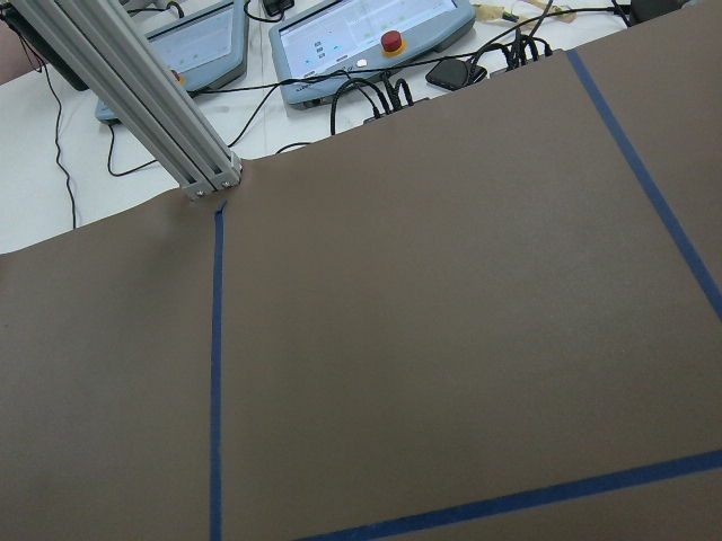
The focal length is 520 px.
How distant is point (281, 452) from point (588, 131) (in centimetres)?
38.6

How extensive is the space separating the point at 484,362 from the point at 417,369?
0.170 ft

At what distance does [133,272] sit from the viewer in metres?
0.575

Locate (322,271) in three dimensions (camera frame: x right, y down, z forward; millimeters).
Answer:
(-38, 2, 491)

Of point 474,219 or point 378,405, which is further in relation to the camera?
point 474,219

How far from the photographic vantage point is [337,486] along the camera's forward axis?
384 millimetres

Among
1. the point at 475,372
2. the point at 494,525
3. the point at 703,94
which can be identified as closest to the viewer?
the point at 494,525

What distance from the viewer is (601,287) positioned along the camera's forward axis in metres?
0.396

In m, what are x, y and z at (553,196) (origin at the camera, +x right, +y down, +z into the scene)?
(0.165, -0.062, 0.450)

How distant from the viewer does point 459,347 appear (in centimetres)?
40.9

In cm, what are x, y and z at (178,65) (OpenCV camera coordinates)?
(-32.5, -36.0, 92.4)

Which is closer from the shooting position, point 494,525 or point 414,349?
point 494,525

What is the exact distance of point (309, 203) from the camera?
54.0cm

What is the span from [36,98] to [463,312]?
3.656 ft

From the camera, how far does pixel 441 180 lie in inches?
19.62

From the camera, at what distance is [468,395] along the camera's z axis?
387 millimetres

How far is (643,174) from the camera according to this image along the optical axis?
0.433 meters

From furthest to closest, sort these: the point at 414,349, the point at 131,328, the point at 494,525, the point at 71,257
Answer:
the point at 71,257 → the point at 131,328 → the point at 414,349 → the point at 494,525

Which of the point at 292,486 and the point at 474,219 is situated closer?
the point at 292,486

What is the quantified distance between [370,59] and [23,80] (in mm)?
906

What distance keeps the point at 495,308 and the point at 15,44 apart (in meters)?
1.348

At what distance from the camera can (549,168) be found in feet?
1.529

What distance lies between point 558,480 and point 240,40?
84.5cm
